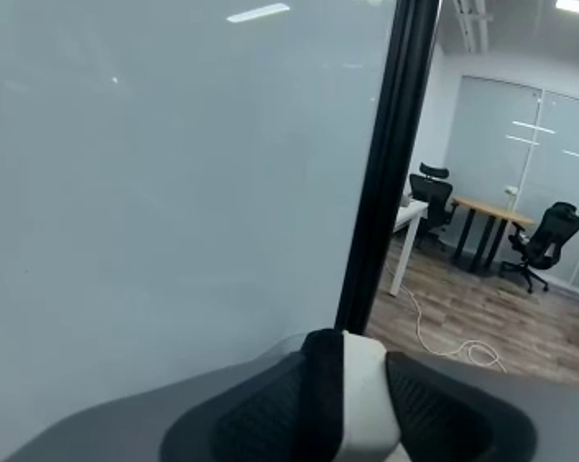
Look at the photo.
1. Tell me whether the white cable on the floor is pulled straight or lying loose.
The white cable is lying loose in curves on the floor.
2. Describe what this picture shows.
A gripper is up close to a pale, glossy panel with a black edge, and beyond it is an office with dark chairs, a wooden-topped table, a white desk and a wood-look floor.
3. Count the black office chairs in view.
Two chairs
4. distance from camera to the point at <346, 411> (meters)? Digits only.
0.08
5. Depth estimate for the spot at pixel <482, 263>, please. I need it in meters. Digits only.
2.58
